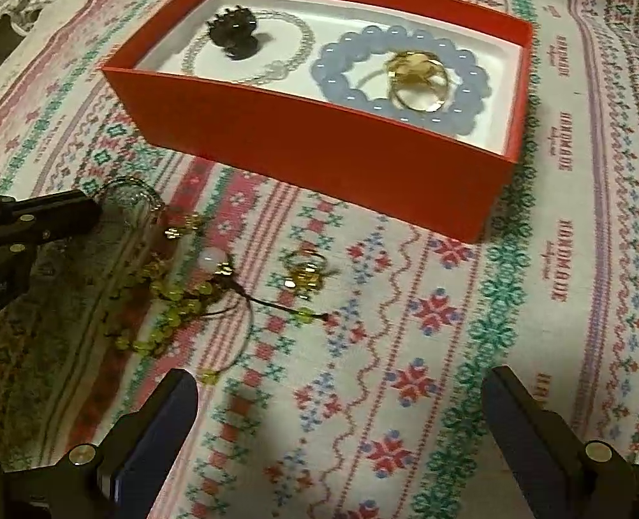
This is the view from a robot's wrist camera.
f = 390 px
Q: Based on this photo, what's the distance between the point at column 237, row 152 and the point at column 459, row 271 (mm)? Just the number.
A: 108
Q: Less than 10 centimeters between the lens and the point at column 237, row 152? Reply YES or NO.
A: NO
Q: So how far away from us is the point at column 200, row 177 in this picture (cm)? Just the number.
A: 18.4
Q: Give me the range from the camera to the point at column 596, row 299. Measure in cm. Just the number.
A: 13.3
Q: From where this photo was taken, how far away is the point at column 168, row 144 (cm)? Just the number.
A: 19.0
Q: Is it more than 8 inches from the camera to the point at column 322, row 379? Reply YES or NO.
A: NO
